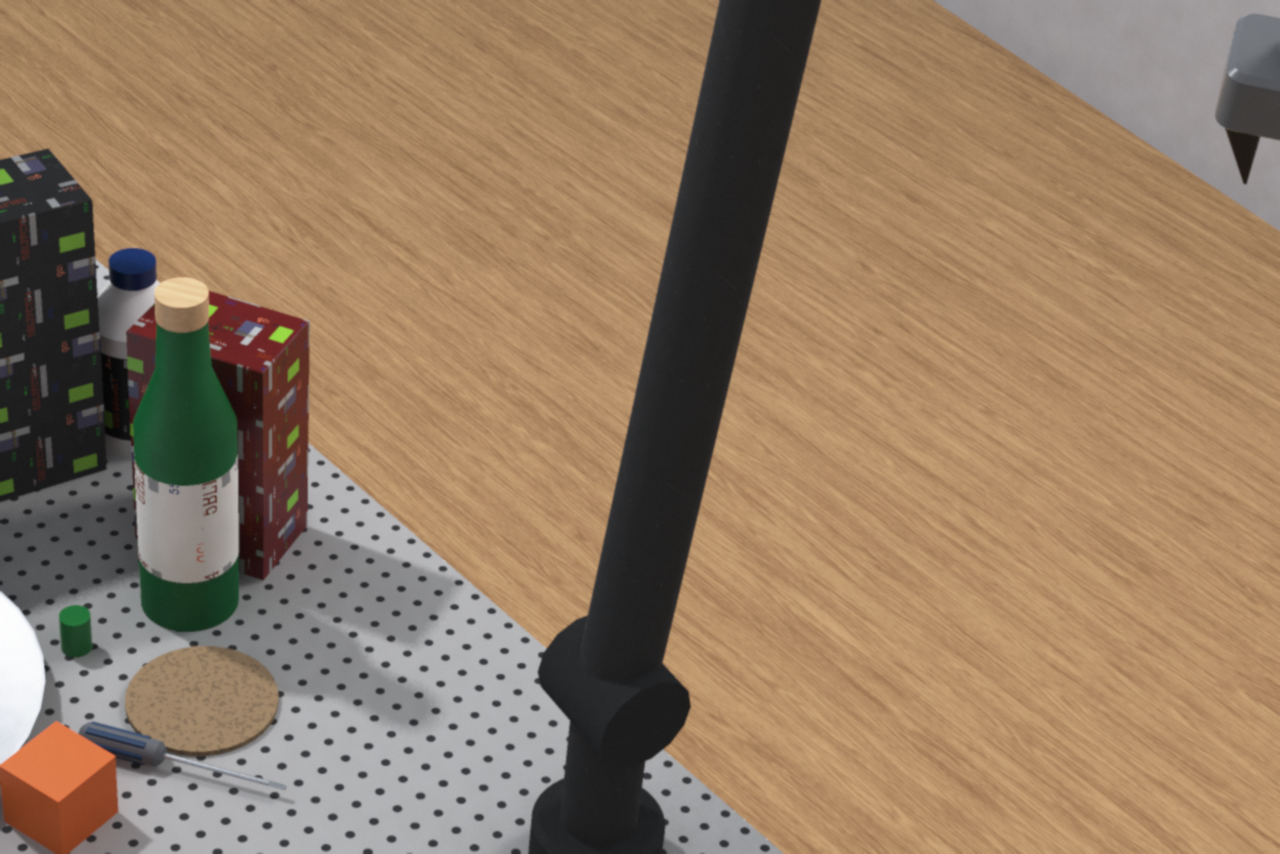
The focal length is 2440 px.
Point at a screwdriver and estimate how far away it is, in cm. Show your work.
Position in the image: (149, 750)
Edges: (79, 732), (285, 787)
Span in the image = √((285 - 79)² + (787 - 732)²) = 213 px
Actual span ≈ 12.4 cm
Depth = focal length × actual span / span in the image = 2440 × 12.4 / 213 = 142.0 cm
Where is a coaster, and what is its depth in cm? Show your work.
Position in the image: (202, 700)
Edges: (125, 701), (277, 701)
Span in the image = 277 - 125 = 152 px
Actual span ≈ 8.8 cm
Depth = focal length × actual span / span in the image = 2440 × 8.8 / 152 = 141.3 cm
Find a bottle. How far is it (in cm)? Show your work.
Position in the image: (186, 472)
Edges: (134, 456), (237, 453)
Span in the image = √((237 - 134)² + (456 - 453)²) = 103 px
Actual span ≈ 5.9 cm
Depth = focal length × actual span / span in the image = 2440 × 5.9 / 103 = 139.8 cm
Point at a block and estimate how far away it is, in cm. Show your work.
Position in the image: (59, 788)
Edges: (12, 826), (105, 750)
Span in the image = √((105 - 12)² + (826 - 750)²) = 120 px
Actual span ≈ 6.7 cm
Depth = focal length × actual span / span in the image = 2440 × 6.7 / 120 = 136.2 cm
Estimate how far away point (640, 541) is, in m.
1.210
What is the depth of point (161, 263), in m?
3.335
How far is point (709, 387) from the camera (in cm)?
116.1
